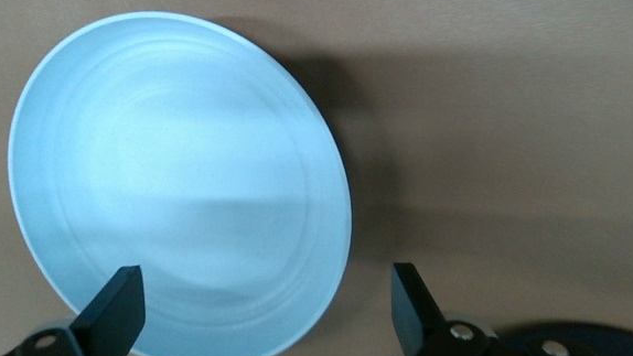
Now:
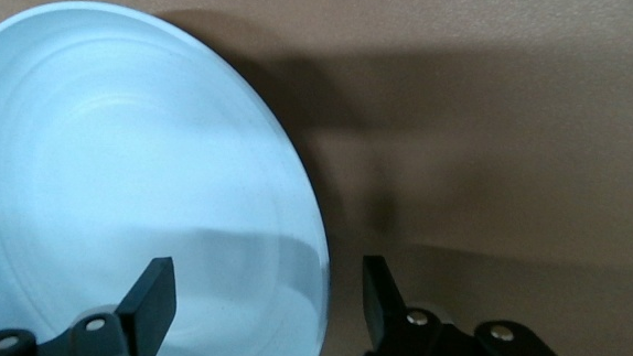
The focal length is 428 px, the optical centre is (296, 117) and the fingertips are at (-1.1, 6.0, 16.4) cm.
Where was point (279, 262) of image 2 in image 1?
[307, 218]
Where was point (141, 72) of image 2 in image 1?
[194, 66]
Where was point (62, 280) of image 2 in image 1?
[114, 239]
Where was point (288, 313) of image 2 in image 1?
[313, 255]
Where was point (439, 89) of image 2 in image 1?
[429, 80]
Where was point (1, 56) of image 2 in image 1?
[75, 55]
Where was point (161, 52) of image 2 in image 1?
[212, 50]
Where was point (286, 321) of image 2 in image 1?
[311, 260]
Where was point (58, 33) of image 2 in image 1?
[123, 36]
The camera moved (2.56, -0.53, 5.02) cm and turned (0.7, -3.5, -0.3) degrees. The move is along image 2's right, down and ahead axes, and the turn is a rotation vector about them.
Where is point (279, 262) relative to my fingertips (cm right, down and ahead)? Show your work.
In image 1: (307, 218)
Lens distortion: small
Without the rotation = (307, 218) rotated by (-0.7, 3.5, 0.3) degrees = (333, 224)
Shift in x = 333 - 279 = 54 px
Pixels from centre = 333 - 296 = 37 px
Depth = (focal length * move right - pixels from centre * move ahead) / shift = (428 * 2.56 - 37 * 5.02) / 54 = (1095.68 - 185.74) / 54 = 909.94 / 54 = 16.9 cm
Right of the camera = (x - centre x) * depth / focal length = (279 - 296) * 16.9 / 428 = -0.7 cm
Down from the camera = (y - centre y) * depth / focal length = (262 - 117) * 16.9 / 428 = 5.7 cm
Offset = (right, down, depth) - fingertips = (-0.7, 5.7, 16.9) - (-1.1, 6.0, 16.4) = (0.4, -0.3, 0.5) cm
Between the fingers? maybe
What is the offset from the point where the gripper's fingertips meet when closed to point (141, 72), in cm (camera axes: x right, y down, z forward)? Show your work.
In image 1: (194, 66)
Lens distortion: small
Without the rotation = (194, 66) rotated by (-0.7, 3.5, 0.3) degrees = (222, 71)
Shift in x = 222 - 141 = 81 px
Pixels from centre = 222 - 296 = -74 px
Depth = (focal length * move right - pixels from centre * move ahead) / shift = (428 * 2.56 - (-74) * 5.02) / 81 = (1095.68 - (-371.48)) / 81 = 1467.16 / 81 = 18.1 cm
Right of the camera = (x - centre x) * depth / focal length = (141 - 296) * 18.1 / 428 = -6.6 cm
Down from the camera = (y - centre y) * depth / focal length = (72 - 117) * 18.1 / 428 = -1.9 cm
Offset = (right, down, depth) - fingertips = (-6.6, -1.9, 18.1) - (-1.1, 6.0, 16.4) = (-5.5, -7.9, 1.7) cm
Between the fingers? no
